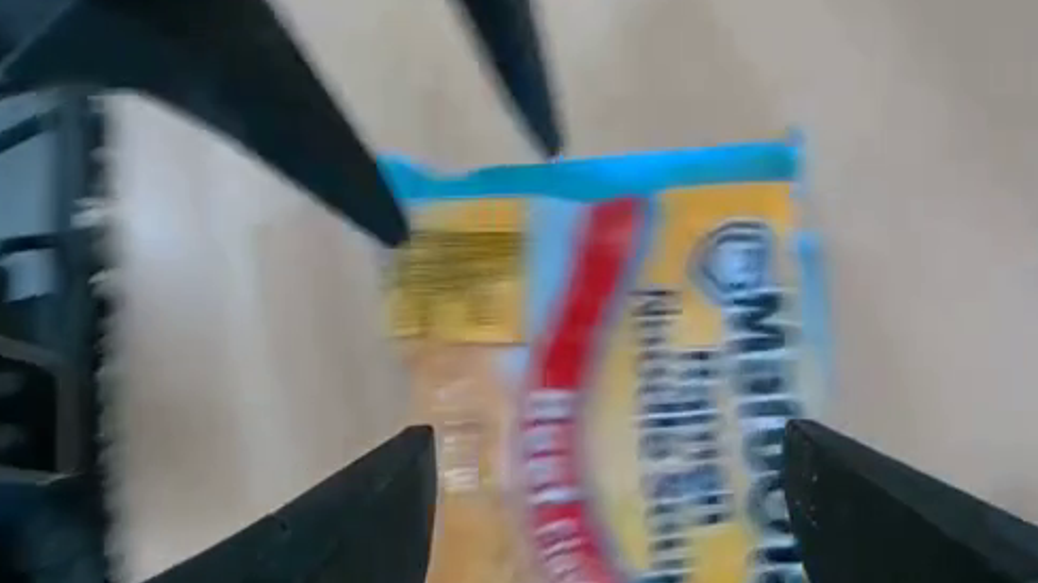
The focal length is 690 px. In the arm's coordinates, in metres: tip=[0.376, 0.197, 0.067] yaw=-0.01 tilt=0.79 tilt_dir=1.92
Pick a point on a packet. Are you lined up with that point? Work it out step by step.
Packet: at (611, 428)
Spot straight below the gripper: (660, 498)
Error right in the image ≈ -0.010 m
Error up in the image ≈ 0.015 m
Image right, in the arm's axes = (cos(yaw), sin(yaw)) = (cos(-0.01), sin(-0.01)) = (1.000, -0.010)
Image up, in the arm's axes = (-sin(yaw), cos(yaw)) = (0.010, 1.000)
Move = error right × image right + error up × image up = -0.010 × (1.000, -0.010) + 0.015 × (0.010, 1.000) = (-0.010, 0.015) m
Goal = tip + move = (0.376, 0.197) + (-0.010, 0.015) = (0.366, 0.212) m
Length of the move = √((-0.010)² + 0.015²) = 0.018 m
Lined up (within 0.02 m)? 0.018 < 0.02, so yes
